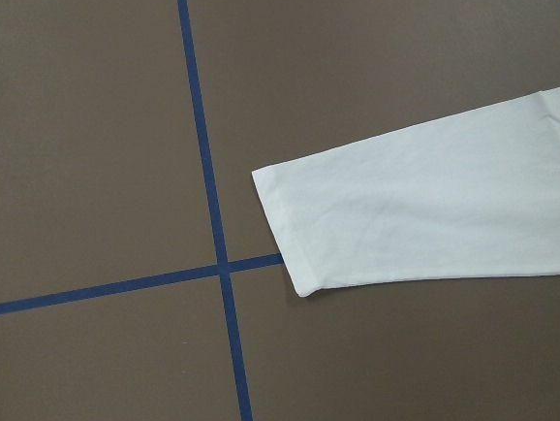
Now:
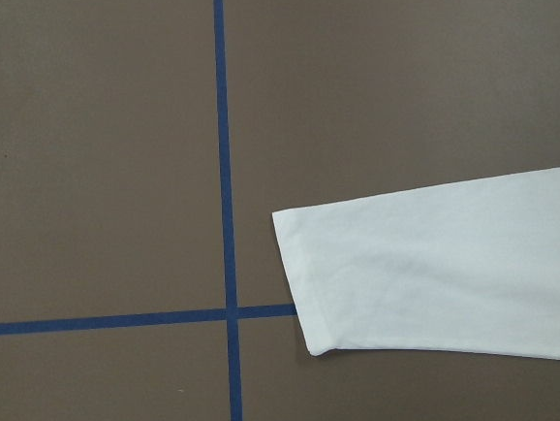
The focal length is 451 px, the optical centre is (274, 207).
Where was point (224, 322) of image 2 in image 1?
[217, 277]
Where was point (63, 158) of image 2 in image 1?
[47, 142]
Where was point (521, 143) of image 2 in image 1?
[484, 76]
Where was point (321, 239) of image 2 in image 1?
[300, 190]
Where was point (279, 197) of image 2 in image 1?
[258, 156]
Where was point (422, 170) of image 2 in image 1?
[391, 113]
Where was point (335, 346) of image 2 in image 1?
[321, 287]
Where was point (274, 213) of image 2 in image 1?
[253, 172]
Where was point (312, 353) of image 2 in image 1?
[300, 295]
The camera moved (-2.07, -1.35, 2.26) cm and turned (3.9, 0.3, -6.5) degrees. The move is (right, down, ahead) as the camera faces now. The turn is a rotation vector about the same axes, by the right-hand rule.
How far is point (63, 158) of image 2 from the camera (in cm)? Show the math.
Same point in image 1: (47, 142)
Lens distortion: small
With the camera's turn undone = (47, 142) rotated by (-3.9, -0.3, 6.5) degrees = (53, 148)
Disparity in x = 53 − 63 = -10 px
Pixels from centre = 53 − 274 = -221 px
Depth = (focal length × move right − pixels from centre × move ahead) / disparity = (451 × (-2.07) − (-221) × 2.26) / (-10) = (-933.57 − (-499.46)) / (-10) = -434.11 / (-10) = 43.4 cm
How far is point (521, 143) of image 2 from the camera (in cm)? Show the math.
Same point in image 1: (484, 76)
Lens distortion: small
With the camera's turn undone = (484, 76) rotated by (-3.9, -0.3, 6.5) degrees = (489, 133)
Disparity in x = 489 − 521 = -32 px
Pixels from centre = 489 − 274 = 215 px
Depth = (focal length × move right − pixels from centre × move ahead) / disparity = (451 × (-2.07) − 215 × 2.26) / (-32) = (-933.57 − 485.9) / (-32) = -1419.47 / (-32) = 44.4 cm
